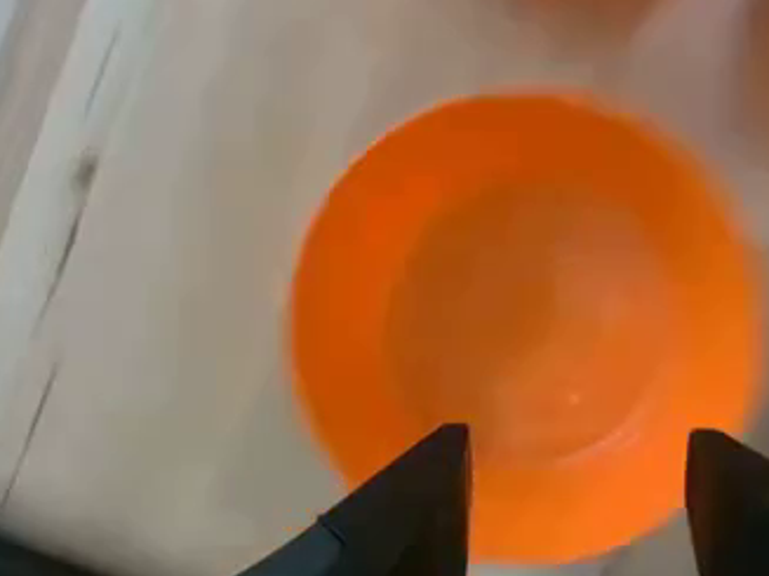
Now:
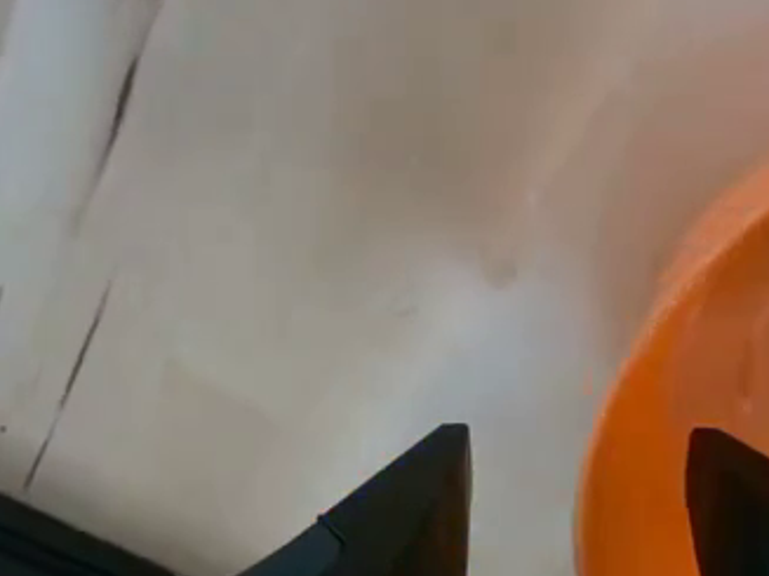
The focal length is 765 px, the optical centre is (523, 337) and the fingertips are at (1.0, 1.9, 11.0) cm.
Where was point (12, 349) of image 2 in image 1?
out of view
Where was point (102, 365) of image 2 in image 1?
[51, 414]
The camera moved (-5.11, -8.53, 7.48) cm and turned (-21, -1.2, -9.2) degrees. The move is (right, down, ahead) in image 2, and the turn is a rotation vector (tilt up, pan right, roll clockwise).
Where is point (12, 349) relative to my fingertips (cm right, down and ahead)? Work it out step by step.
In image 1: out of view, so can't triangulate
Depth by eye ≈ 13.7 cm
Right of the camera = (x - centre x) × depth / focal length = (12 - 523) × 13.7 / 765 = -9.2 cm
Down from the camera = (y - centre y) × depth / focal length = (349 - 337) × 13.7 / 765 = 0.2 cm
From the fingertips = (right, down, depth) - fingertips = (-9.2, 0.2, 13.7) - (1.0, 1.9, 11.0) = (-10.2, -1.7, 2.7) cm
Between the fingers? no
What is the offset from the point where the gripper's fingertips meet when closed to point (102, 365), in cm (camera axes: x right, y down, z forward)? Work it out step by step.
In image 1: (51, 414)
Lens distortion: small
With the camera's turn undone = (51, 414) rotated by (21, 1.2, 9.2) degrees = (67, 50)
Parallax in y = 50 - 365 = -315 px
Pixels from centre = 50 - 337 = -287 px
Depth = (focal length × move down - pixels from centre × move ahead) / parallax = (765 × (-8.53) - (-287) × 7.48) / (-315) = (-6525.45 - (-2146.76)) / (-315) = -4378.69 / (-315) = 13.9 cm
Right of the camera = (x - centre x) × depth / focal length = (102 - 523) × 13.9 / 765 = -7.6 cm
Down from the camera = (y - centre y) × depth / focal length = (365 - 337) × 13.9 / 765 = 0.5 cm
From the fingertips = (right, down, depth) - fingertips = (-7.6, 0.5, 13.9) - (1.0, 1.9, 11.0) = (-8.6, -1.4, 2.9) cm
Between the fingers? no
